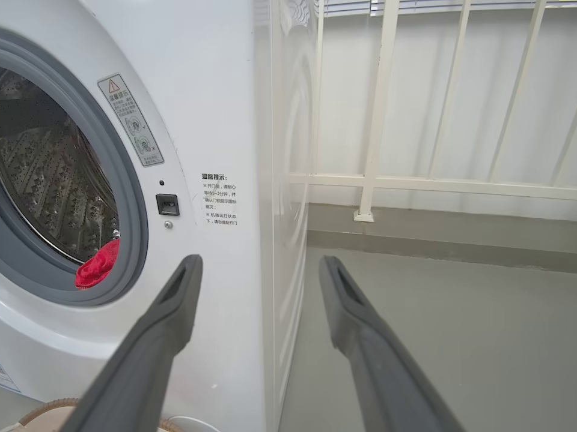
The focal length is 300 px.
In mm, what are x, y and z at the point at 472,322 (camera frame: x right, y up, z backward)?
(495, -290, -831)

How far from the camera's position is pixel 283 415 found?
21.73 inches

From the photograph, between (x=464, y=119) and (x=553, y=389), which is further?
(x=464, y=119)

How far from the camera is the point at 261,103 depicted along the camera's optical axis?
0.233m

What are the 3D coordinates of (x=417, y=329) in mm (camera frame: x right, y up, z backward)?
(336, -301, -796)

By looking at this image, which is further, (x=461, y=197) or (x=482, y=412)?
(x=461, y=197)

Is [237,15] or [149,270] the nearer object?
[237,15]

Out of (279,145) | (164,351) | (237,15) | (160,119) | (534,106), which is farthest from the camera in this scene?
(534,106)

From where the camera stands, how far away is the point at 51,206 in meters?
0.593

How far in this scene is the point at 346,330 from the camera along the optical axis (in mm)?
82

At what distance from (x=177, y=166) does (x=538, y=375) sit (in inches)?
34.24

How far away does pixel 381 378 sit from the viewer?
0.212ft

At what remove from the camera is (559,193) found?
1114 millimetres

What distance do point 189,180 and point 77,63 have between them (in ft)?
0.478

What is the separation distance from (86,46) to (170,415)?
483 millimetres

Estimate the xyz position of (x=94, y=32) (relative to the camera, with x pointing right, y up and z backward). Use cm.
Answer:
(-15.8, 15.2, -23.1)

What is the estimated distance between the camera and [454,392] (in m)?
0.627

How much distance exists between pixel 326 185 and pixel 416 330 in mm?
691

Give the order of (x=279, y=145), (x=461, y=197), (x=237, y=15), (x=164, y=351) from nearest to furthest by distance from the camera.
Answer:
(x=164, y=351)
(x=237, y=15)
(x=279, y=145)
(x=461, y=197)

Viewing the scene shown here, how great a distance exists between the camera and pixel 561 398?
62.0 centimetres

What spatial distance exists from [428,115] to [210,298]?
1.145m

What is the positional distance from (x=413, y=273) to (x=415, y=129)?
1.796ft

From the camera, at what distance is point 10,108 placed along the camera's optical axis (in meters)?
0.457
